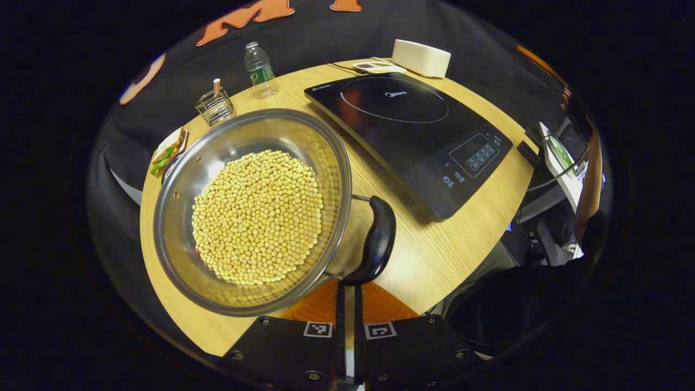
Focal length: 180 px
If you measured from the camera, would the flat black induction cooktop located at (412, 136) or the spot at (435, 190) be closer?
spot at (435, 190)
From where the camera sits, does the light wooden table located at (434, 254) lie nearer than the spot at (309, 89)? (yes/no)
Yes.
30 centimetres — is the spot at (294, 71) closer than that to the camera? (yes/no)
No.
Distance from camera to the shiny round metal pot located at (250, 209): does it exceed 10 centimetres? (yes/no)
Yes.
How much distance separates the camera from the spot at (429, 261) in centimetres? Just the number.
17.5
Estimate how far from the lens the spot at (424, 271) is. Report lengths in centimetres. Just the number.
17.1
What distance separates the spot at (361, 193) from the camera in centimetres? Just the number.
21.6
